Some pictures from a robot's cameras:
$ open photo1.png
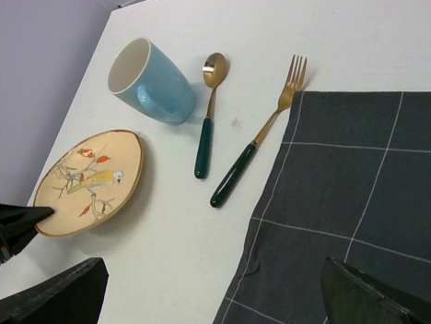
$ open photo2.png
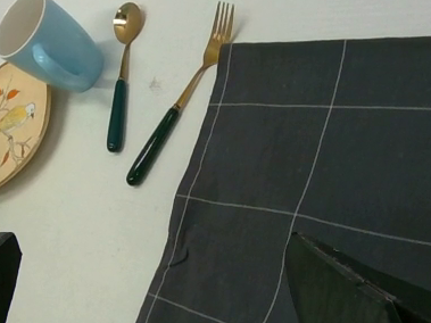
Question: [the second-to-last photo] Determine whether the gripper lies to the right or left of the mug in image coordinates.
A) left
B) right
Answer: B) right

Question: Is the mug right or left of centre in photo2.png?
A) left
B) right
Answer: A) left

